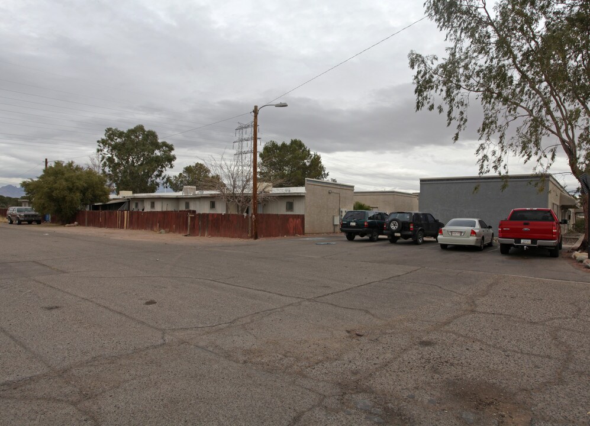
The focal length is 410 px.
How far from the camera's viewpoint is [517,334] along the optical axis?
5676 mm

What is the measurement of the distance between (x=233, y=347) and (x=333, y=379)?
149cm

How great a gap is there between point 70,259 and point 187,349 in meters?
10.1

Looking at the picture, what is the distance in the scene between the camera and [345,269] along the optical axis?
39.4 ft

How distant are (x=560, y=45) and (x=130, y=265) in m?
17.4

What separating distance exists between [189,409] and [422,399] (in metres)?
2.10

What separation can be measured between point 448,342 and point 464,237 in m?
13.3

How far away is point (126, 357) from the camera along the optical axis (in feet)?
15.4

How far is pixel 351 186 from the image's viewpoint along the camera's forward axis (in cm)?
3644

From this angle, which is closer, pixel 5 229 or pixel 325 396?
pixel 325 396

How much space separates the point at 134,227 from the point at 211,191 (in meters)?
7.92

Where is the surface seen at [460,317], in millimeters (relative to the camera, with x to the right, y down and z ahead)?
(2666, 1681, 6562)

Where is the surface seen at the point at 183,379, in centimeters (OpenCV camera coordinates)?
(-113, 168, 411)

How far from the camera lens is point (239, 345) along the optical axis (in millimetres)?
5164

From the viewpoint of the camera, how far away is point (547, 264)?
44.9ft

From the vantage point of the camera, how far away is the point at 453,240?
17.7 metres

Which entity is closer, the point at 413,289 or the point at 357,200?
the point at 413,289

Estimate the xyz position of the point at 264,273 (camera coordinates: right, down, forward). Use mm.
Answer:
(-812, 1631, 10969)

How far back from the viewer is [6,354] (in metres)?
4.73

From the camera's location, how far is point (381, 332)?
5.76 metres

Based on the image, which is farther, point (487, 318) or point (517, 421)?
point (487, 318)

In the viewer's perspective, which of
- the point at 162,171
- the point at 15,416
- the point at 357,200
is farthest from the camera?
the point at 162,171

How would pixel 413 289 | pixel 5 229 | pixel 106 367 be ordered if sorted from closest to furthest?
pixel 106 367, pixel 413 289, pixel 5 229
